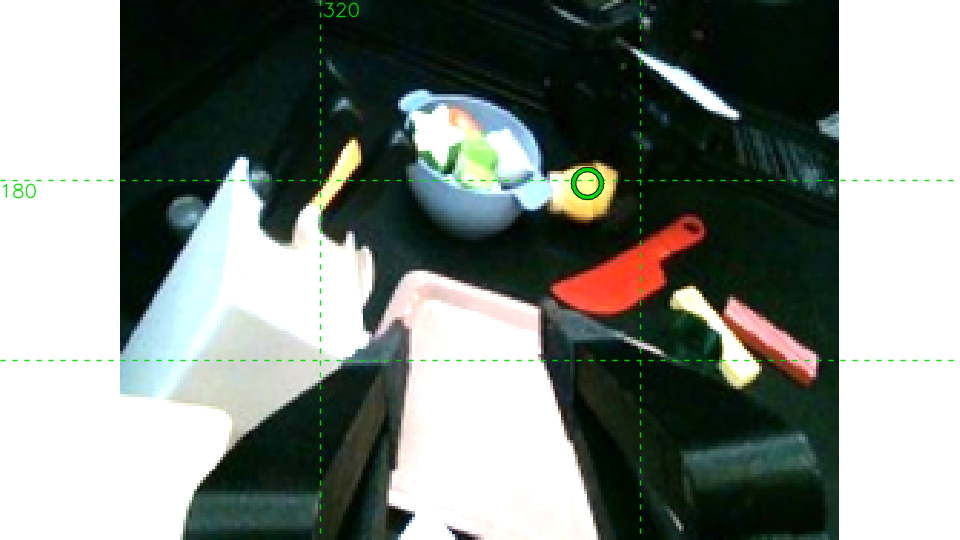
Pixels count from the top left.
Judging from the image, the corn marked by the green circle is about 2 inches long.
